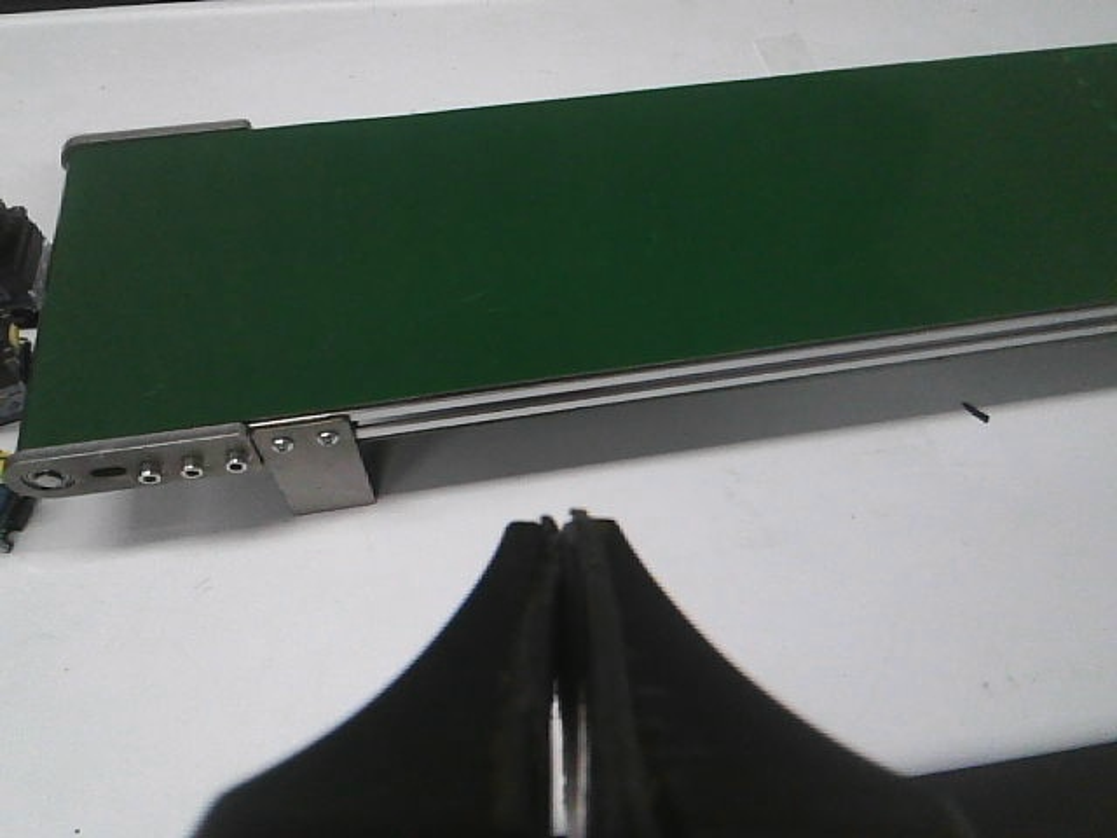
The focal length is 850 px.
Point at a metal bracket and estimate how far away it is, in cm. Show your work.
Location: (311, 454)
Edges: (269, 470), (359, 457)
Size in pixels = √((359 - 269)² + (470 - 457)²) = 91 px
True size ≈ 3.3 cm
Distance from the camera = focal length × true size / size in pixels = 850 × 3.3 / 91 = 30.8 cm
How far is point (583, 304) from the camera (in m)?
0.33
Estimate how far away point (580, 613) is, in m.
0.10
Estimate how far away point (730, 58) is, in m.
0.53
